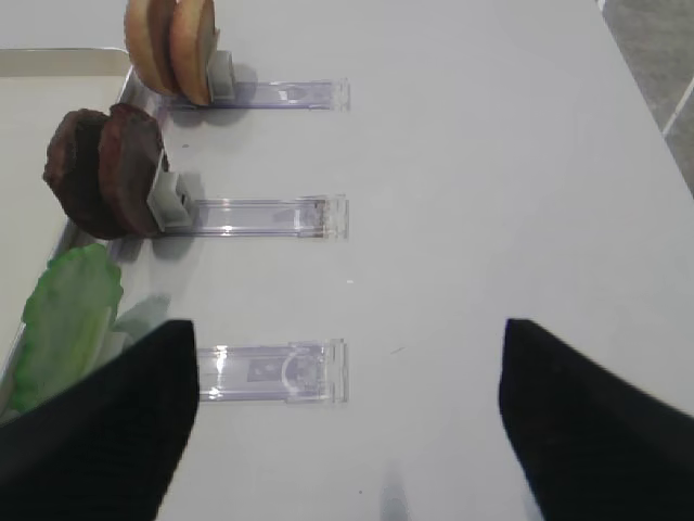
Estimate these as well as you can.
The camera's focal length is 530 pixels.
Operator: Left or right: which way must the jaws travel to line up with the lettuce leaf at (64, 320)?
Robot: Measured against the claw, the lettuce leaf at (64, 320) lies left.
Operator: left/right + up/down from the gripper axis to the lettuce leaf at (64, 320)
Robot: The alignment correction needed for the lettuce leaf at (64, 320) in the end effector's frame is 144 millimeters to the left and 68 millimeters down.
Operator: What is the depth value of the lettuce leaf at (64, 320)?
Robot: The lettuce leaf at (64, 320) has a depth from the camera of 272 millimeters.
